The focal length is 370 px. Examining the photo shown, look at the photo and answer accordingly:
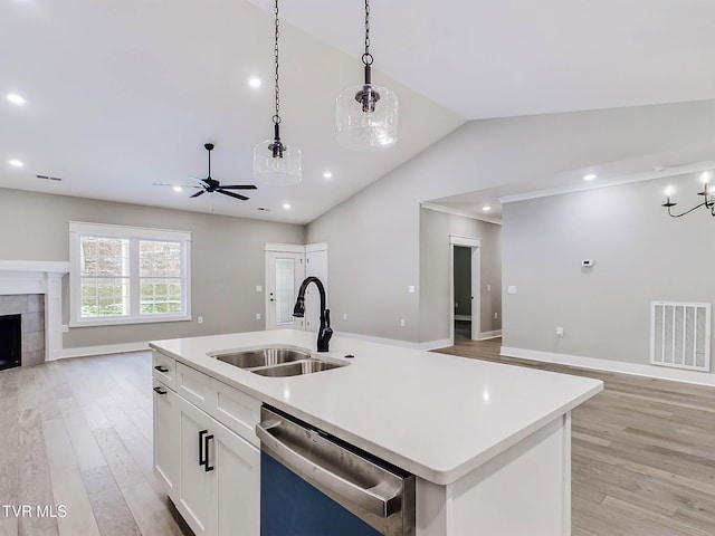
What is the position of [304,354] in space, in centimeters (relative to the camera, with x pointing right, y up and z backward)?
(-28, -45, -196)

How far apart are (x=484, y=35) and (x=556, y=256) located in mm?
3503

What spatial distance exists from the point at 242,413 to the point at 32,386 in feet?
15.5

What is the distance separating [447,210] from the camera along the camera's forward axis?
6.88 metres

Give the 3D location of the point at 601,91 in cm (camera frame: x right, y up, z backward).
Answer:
(244, 177, -375)

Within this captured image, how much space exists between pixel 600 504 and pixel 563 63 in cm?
336

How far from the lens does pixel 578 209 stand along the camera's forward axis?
17.2 feet

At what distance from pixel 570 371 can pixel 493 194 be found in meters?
2.72

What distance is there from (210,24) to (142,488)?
365cm

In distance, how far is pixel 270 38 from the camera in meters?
3.56

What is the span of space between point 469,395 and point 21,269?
6.79 metres

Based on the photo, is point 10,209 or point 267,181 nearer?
point 267,181

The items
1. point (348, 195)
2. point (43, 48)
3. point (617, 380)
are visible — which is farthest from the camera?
point (348, 195)

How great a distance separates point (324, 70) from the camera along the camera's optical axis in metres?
4.11

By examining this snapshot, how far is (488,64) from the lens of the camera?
11.6ft

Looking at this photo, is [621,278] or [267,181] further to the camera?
[621,278]

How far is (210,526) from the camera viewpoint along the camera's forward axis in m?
1.53

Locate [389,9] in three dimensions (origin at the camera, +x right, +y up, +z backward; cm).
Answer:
(25, 204, -295)

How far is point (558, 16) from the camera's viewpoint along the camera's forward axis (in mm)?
2676

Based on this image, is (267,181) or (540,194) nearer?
(267,181)

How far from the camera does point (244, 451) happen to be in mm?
1315

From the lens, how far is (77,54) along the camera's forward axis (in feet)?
11.0

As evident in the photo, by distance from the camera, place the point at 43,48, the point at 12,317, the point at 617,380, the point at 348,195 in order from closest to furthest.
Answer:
1. the point at 43,48
2. the point at 617,380
3. the point at 12,317
4. the point at 348,195
